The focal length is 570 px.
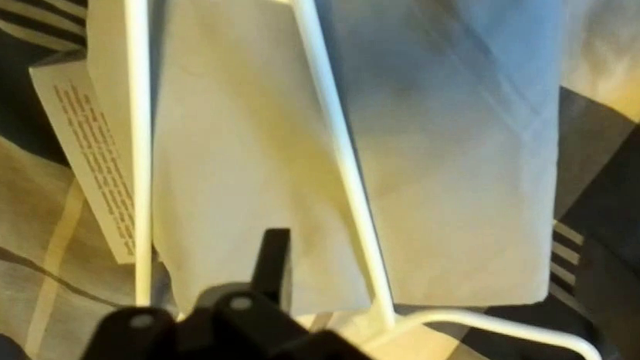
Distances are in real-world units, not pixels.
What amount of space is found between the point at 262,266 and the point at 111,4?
132 mm

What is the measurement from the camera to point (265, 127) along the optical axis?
0.218 metres

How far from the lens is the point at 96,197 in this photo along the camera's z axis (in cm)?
27.2

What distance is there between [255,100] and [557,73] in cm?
11.1

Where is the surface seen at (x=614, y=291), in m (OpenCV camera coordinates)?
(0.071, 0.027, 0.136)

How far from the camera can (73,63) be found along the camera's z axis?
0.236 metres

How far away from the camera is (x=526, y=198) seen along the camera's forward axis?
226 millimetres

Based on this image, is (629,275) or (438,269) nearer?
(629,275)

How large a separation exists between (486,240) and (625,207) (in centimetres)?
7.9

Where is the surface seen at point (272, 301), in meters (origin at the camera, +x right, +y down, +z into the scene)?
(-0.010, 0.026, 0.121)

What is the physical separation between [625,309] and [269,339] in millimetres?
86

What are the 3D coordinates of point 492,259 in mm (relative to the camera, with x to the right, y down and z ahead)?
(74, 34, 242)

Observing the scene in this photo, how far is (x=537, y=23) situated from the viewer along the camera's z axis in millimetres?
193

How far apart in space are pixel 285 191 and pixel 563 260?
155 millimetres

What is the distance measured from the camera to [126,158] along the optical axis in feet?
0.789

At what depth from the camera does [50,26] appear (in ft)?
0.889

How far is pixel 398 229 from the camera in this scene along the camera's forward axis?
9.44 inches

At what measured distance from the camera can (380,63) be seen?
0.665ft

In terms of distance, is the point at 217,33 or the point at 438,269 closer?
the point at 217,33

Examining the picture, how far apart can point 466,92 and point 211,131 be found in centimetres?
9.8

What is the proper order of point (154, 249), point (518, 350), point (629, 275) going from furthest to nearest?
point (518, 350), point (154, 249), point (629, 275)

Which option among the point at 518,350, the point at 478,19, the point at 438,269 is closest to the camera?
the point at 478,19

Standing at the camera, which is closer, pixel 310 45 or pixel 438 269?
pixel 310 45
